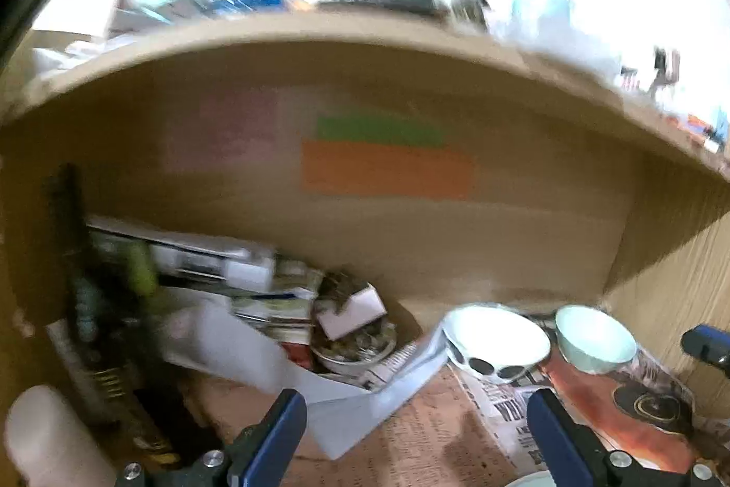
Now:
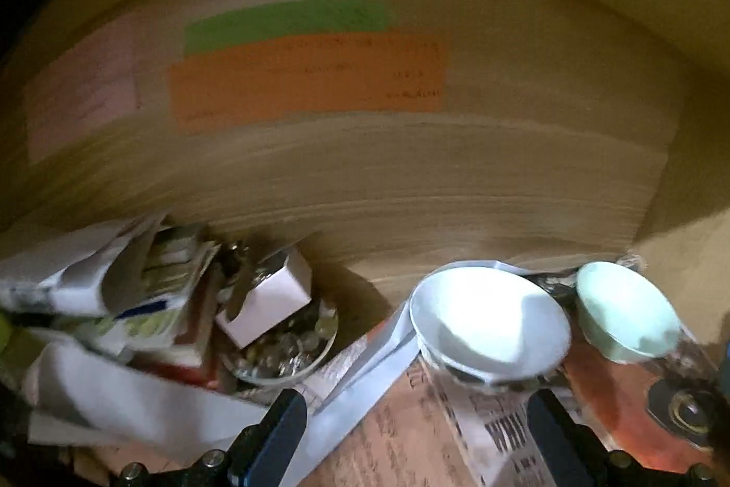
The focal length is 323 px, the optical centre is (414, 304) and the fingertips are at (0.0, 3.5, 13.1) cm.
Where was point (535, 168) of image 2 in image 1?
[527, 239]
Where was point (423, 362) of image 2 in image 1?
[450, 365]
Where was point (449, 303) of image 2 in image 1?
[468, 329]
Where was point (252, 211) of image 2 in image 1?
[342, 253]
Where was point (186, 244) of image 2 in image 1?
[301, 265]
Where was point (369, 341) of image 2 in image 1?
[417, 346]
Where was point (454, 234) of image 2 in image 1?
[472, 284]
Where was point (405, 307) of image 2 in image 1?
[438, 329]
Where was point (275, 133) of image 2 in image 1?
[366, 203]
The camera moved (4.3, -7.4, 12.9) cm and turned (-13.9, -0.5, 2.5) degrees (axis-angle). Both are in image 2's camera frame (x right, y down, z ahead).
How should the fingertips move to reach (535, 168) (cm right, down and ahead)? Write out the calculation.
Same point in image 1: (527, 239)
Lens distortion: too large to triangulate
Depth by eye ≈ 27.5 cm
Right of the camera ≈ 11.5 cm
Down from the camera ≈ -13.1 cm
From the fingertips = (right, down, depth) - fingertips = (11.5, -13.1, 27.5) - (0.0, 3.5, 13.1) = (11.5, -16.6, 14.4) cm
Is that point where the fingertips would close? no
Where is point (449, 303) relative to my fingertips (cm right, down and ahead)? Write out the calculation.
Same point in image 1: (468, 329)
Lens distortion: small
With the camera's turn undone = (468, 329) rotated by (13.9, 0.5, -2.5) degrees = (471, 248)
Shift in y = 248 - 303 = -55 px
Pixels from centre = 248 - 304 = -56 px
Depth = (focal length * move down - pixels from centre * move ahead) / shift = (323 * (-7.4) - (-56) * 12.9) / (-55) = (-2390.2 - (-722.4)) / (-55) = -1667.8 / (-55) = 30.3 cm
Right of the camera = (x - centre x) * depth / focal length = (449 - 414) * 30.3 / 323 = 3.3 cm
Down from the camera = (y - centre y) * depth / focal length = (303 - 304) * 30.3 / 323 = -0.1 cm
From the fingertips = (right, down, depth) - fingertips = (3.3, -0.1, 30.3) - (0.0, 3.5, 13.1) = (3.3, -3.6, 17.2) cm
Is that point where the fingertips would close? no
